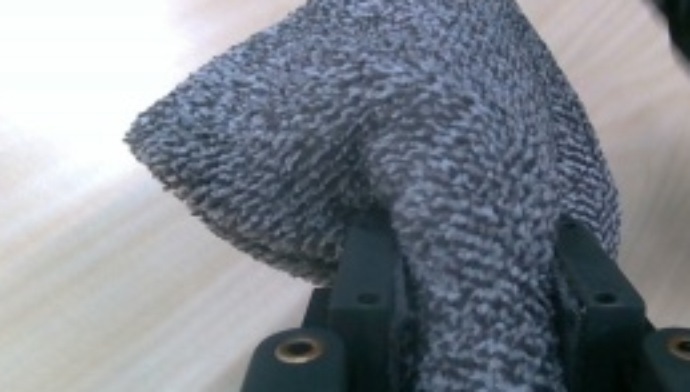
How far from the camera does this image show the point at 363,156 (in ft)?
0.287

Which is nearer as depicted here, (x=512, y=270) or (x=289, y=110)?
(x=512, y=270)

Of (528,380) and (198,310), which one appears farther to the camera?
(198,310)

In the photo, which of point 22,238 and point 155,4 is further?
point 155,4

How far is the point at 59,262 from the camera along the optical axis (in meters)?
0.201

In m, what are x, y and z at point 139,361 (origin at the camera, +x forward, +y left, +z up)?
(0.180, 0.061, -0.050)

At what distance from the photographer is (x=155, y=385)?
0.176 m

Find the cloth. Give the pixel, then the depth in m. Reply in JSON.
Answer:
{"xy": [403, 102], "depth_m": 0.085}

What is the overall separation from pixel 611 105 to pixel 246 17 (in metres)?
0.178

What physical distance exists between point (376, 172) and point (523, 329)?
0.100 feet

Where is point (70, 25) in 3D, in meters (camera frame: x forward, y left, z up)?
(0.277, 0.122, 0.076)

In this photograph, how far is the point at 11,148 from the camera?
230 millimetres

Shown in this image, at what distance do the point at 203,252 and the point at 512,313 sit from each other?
153 mm

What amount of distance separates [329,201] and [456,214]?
25 millimetres

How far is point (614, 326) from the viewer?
0.062 metres

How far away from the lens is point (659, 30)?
297mm

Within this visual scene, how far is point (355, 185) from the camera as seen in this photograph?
90 millimetres

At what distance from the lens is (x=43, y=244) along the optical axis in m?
0.205
